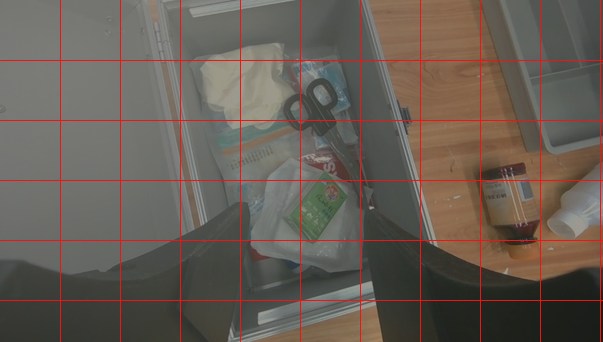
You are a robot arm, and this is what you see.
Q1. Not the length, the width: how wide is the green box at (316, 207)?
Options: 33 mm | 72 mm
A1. 33 mm

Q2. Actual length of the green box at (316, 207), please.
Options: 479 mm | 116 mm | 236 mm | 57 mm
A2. 57 mm

